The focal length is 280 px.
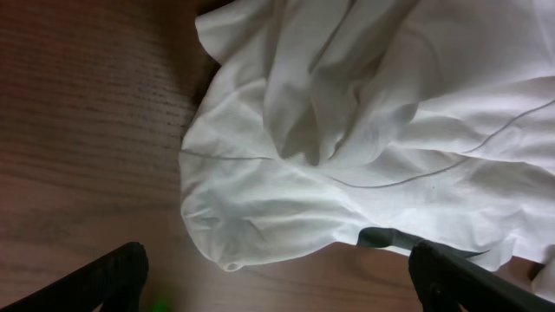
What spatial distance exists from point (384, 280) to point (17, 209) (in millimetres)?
265

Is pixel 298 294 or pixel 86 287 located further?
pixel 298 294

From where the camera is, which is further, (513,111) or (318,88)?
(513,111)

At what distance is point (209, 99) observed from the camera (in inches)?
3.87

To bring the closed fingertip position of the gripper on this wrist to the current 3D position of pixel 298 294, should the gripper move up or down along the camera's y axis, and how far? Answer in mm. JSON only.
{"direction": "down", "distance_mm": 83}

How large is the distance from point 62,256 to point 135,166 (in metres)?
0.096

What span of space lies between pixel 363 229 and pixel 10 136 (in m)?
0.190

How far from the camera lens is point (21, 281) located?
19.6 cm

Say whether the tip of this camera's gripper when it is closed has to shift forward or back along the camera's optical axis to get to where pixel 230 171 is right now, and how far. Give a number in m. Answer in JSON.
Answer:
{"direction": "forward", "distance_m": 0.021}

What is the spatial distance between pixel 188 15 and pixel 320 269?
7.63 inches

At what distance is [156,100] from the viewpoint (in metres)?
0.136

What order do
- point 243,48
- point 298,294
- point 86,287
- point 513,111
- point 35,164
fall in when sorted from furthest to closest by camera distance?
point 298,294
point 35,164
point 513,111
point 243,48
point 86,287

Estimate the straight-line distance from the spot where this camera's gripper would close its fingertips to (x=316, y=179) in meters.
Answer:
0.041

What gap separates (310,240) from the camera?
14.7 centimetres

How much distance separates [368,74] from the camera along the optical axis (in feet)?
0.264

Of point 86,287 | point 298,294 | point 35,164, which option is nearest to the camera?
point 86,287

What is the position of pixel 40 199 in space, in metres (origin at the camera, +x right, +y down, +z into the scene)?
(-0.138, 0.025, 0.160)

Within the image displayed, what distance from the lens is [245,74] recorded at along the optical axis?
0.091 metres

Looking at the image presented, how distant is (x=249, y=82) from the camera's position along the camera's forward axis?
0.092m

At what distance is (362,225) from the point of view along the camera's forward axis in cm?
15.6

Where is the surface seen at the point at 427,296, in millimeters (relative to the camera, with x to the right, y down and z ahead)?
(45, 43, 86)

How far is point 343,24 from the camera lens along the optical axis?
7.7 cm

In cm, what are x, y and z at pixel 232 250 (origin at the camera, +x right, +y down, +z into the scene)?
(-2.1, 4.2, 12.7)

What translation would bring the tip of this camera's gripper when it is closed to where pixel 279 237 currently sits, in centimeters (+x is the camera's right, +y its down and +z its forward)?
(0.1, 0.6, 4.3)

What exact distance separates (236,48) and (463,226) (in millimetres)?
161

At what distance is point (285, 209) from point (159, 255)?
114 mm
